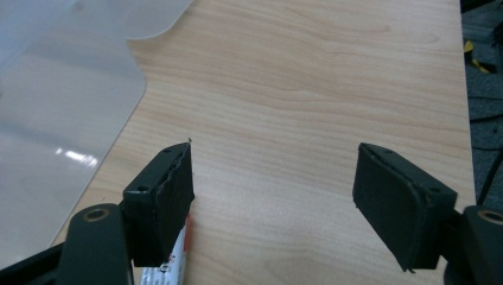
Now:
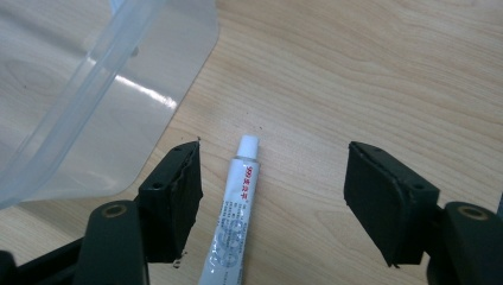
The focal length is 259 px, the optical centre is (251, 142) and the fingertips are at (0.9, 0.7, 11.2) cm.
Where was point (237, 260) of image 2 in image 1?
out of view
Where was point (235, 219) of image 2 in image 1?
[160, 284]
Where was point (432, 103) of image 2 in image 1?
[373, 120]
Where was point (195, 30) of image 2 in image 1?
[120, 86]
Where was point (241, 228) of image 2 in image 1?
out of view
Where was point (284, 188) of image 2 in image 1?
[224, 239]
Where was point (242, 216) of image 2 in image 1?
[168, 283]
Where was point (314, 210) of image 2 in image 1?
[265, 261]
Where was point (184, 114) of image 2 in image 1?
[107, 171]
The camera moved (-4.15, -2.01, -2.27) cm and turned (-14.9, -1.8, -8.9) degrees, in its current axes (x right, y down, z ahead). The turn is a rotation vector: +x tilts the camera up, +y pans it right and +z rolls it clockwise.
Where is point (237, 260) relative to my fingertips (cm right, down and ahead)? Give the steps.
Match in image 1: out of view, so can't triangulate
Depth ≈ 17.0 cm
Right of the camera = (x - centre x) · depth / focal length = (237 - 251) · 17.0 / 259 = -0.9 cm
Down from the camera = (y - centre y) · depth / focal length = (260 - 142) · 17.0 / 259 = 7.7 cm
Offset = (right, down, depth) - fingertips = (-0.9, 7.7, 17.0) - (0.9, 0.7, 11.2) = (-1.8, 7.0, 5.8) cm
Between the fingers? no
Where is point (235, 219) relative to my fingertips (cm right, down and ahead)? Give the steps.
Match in image 1: (160, 284)
Lens distortion: small
With the camera's turn undone = (160, 284) rotated by (14.9, 1.8, 8.9) degrees = (163, 192)
Shift in x = 163 - 235 = -72 px
Pixels from centre = 163 - 251 = -88 px
Depth = (focal length · move right - pixels from centre · move ahead) / shift = (259 · (-4.15) - (-88) · (-2.27)) / (-72) = (-1074.85 - 199.76) / (-72) = -1274.61 / (-72) = 17.7 cm
Right of the camera = (x - centre x) · depth / focal length = (235 - 251) · 17.7 / 259 = -1.1 cm
Down from the camera = (y - centre y) · depth / focal length = (219 - 142) · 17.7 / 259 = 5.3 cm
Offset = (right, down, depth) - fingertips = (-1.1, 5.3, 17.7) - (0.9, 0.7, 11.2) = (-2.0, 4.6, 6.5) cm
Between the fingers? no
